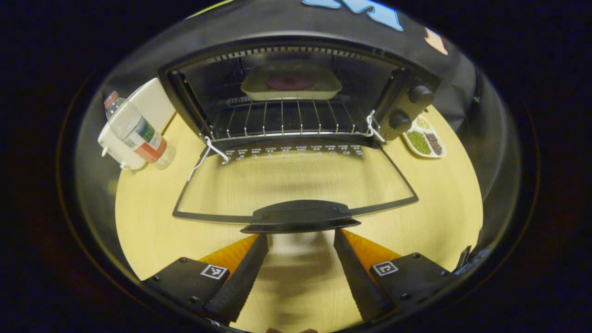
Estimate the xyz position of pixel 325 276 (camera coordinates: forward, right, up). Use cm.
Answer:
(14.8, 4.1, -16.7)

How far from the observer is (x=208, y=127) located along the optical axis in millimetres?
187

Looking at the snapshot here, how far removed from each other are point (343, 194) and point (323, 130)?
4.60 inches

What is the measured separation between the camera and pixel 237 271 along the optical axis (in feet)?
0.226

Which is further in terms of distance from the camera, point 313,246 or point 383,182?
point 383,182

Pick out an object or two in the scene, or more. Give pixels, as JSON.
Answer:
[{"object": "open oven", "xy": [296, 92]}]

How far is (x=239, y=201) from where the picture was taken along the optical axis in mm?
198

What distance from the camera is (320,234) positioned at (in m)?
0.178

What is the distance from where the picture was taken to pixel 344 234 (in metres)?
0.125

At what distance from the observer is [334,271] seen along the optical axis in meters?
0.151

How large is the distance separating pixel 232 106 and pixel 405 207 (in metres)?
0.371

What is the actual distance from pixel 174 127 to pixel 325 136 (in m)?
0.366

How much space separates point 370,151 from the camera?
239 millimetres

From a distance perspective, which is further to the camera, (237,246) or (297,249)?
(297,249)

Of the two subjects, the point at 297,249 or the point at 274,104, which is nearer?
the point at 297,249

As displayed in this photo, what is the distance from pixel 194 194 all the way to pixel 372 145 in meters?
0.322

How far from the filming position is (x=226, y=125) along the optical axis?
0.723 feet

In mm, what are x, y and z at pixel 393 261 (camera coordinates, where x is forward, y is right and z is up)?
(61, 63, -67)
